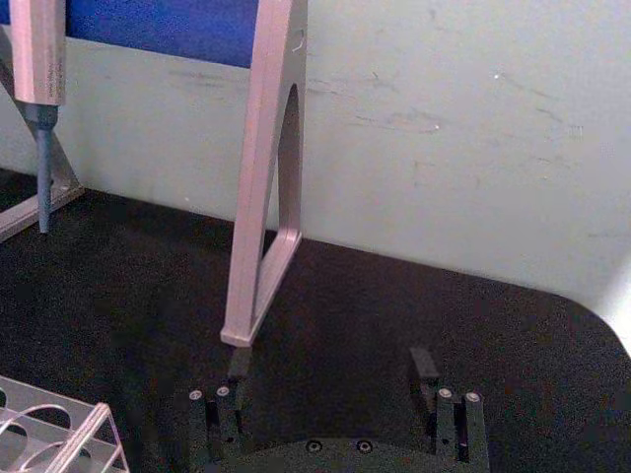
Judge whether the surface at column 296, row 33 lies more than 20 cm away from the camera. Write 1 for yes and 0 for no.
1
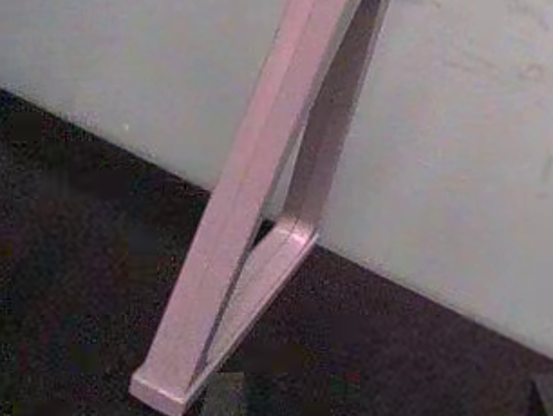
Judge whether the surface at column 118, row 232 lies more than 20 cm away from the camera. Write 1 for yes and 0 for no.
1
